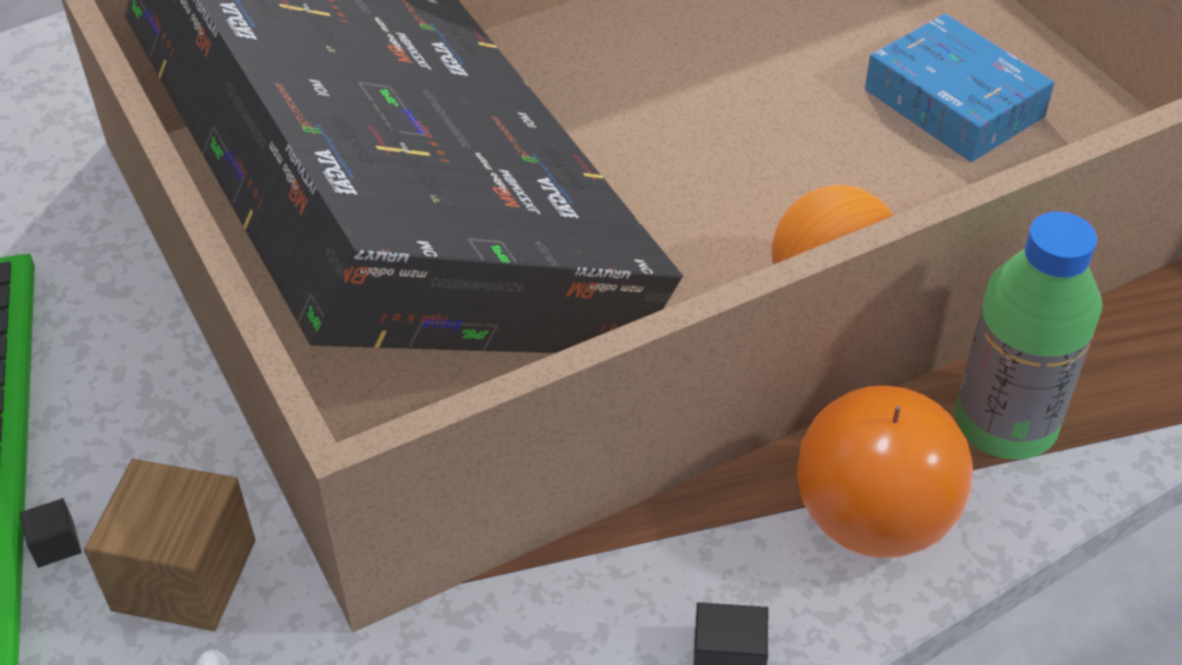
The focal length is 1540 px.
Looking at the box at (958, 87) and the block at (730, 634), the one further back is the box.
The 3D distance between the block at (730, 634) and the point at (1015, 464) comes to 19 centimetres.
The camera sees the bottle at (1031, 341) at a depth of 72 centimetres.
